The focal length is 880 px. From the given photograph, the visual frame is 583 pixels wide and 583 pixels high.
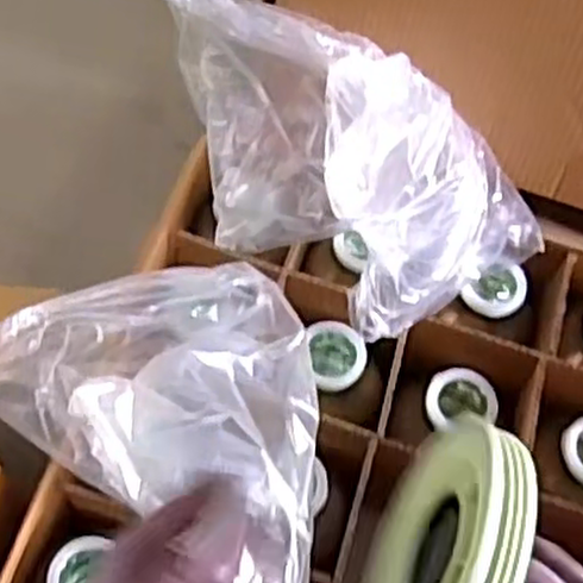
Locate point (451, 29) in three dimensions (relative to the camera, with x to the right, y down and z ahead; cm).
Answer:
(13.9, -22.8, 76.0)

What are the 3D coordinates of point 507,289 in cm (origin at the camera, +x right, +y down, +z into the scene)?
(18.9, -0.2, 76.8)

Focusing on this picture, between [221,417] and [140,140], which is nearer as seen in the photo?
[221,417]

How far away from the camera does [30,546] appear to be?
2.093ft

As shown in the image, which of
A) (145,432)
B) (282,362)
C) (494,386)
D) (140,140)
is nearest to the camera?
(145,432)

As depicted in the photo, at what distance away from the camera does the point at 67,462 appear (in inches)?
25.03

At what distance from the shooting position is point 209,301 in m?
0.695

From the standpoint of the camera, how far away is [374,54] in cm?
74.1

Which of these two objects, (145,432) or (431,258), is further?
(431,258)

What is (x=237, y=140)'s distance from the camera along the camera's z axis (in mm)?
753

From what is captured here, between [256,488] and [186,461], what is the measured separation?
1.91 inches

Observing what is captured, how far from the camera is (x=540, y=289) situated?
0.798 meters

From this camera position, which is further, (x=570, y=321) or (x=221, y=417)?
(x=570, y=321)

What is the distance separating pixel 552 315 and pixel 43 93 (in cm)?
73.3

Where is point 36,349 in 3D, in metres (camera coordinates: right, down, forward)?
(-0.194, 0.044, 0.667)

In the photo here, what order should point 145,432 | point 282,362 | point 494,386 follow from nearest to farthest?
point 145,432 → point 282,362 → point 494,386

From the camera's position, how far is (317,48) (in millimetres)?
744

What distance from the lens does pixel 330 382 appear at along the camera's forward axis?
2.341 ft

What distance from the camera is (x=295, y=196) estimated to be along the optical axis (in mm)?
734

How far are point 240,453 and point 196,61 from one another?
1.280 ft

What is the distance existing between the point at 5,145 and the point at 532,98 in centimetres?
66.4

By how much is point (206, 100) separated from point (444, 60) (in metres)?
0.214

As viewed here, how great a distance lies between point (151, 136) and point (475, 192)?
0.436 m
